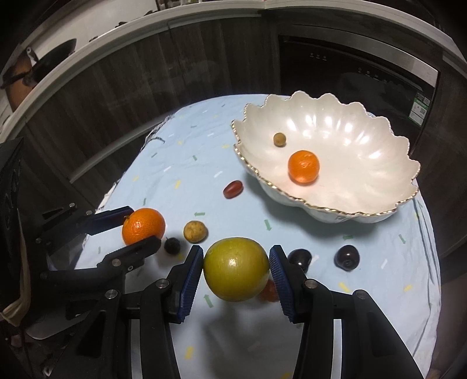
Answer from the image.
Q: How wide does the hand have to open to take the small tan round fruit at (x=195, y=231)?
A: I'd estimate 1.1 inches.
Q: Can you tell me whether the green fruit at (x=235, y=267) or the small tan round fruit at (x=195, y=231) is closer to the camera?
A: The green fruit sits closer.
